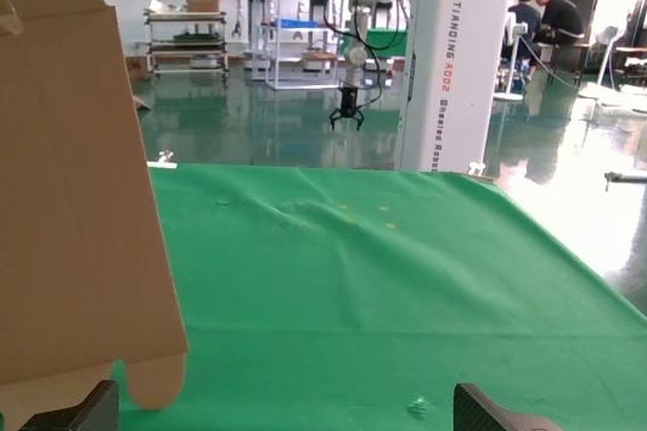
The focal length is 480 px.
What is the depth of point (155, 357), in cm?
32.7
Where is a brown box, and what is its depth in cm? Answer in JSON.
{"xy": [200, 1], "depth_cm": 515.5}
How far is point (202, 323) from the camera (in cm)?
43.7
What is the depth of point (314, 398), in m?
0.352
